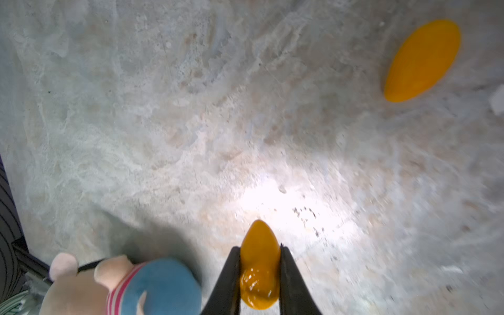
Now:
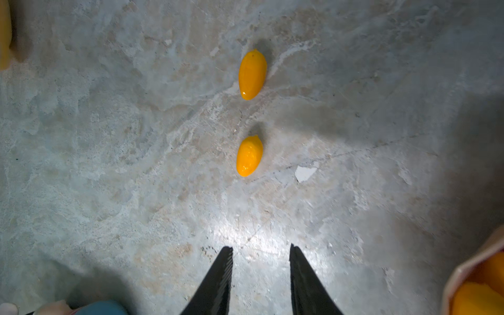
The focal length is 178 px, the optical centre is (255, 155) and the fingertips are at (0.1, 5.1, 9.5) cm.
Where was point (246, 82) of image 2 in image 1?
out of view
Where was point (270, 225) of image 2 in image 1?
[415, 183]
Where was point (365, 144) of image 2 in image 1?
out of view
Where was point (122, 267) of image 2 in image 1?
[184, 224]
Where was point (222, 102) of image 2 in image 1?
out of view
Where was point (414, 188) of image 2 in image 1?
out of view
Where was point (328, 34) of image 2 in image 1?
out of view
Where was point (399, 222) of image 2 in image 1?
out of view
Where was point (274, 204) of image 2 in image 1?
[432, 151]
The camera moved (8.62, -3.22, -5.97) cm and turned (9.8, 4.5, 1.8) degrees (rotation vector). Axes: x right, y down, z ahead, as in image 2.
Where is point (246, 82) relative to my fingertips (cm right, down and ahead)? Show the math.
In image 1: out of view, so can't triangulate
Depth ≈ 15.3 cm
Right of the camera ≈ -0.8 cm
Down from the camera ≈ -5.9 cm
From the fingertips = (right, down, depth) - fingertips = (-0.8, -5.9, 15.3) - (0.1, 5.1, 9.5) = (-0.9, -11.0, 5.8) cm
Between the fingers? no
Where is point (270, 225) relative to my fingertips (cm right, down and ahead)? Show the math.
In image 1: (415, 183)
Lens distortion: small
Without the rotation = (415, 183) rotated by (-9.8, -4.5, -1.8) degrees = (398, 208)
Parallax in x = 398 - 270 = 128 px
Pixels from centre = 398 - 255 = 143 px
Depth = (focal length · move right - pixels from centre · move ahead) / parallax = (178 · 8.62 - 143 · (-5.97)) / 128 = (1534.36 - (-853.71)) / 128 = 2388.07 / 128 = 18.7 cm
Right of the camera ≈ 1.5 cm
Down from the camera ≈ 6.8 cm
From the fingertips = (right, down, depth) - fingertips = (1.5, 6.8, 18.7) - (0.1, 5.1, 9.5) = (1.4, 1.7, 9.2) cm
Between the fingers? no
